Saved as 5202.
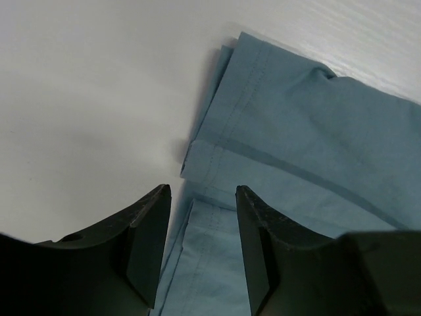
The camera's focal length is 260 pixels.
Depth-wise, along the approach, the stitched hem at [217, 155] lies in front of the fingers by 1.6 inches.
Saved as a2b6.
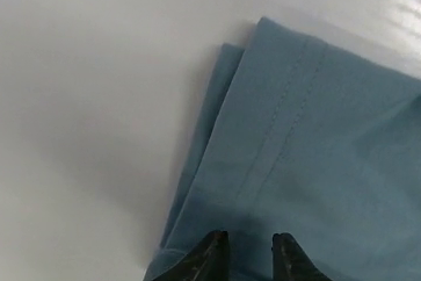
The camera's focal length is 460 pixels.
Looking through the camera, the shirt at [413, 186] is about 6.2 inches away.
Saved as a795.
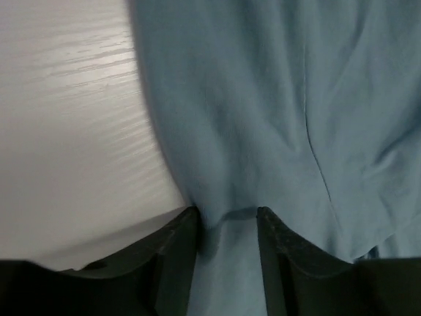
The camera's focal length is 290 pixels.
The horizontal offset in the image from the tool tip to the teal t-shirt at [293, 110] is 1.5 inches right.
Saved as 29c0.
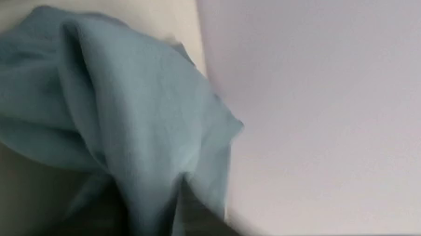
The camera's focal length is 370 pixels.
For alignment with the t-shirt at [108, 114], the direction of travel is left.
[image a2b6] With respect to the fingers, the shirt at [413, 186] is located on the right.
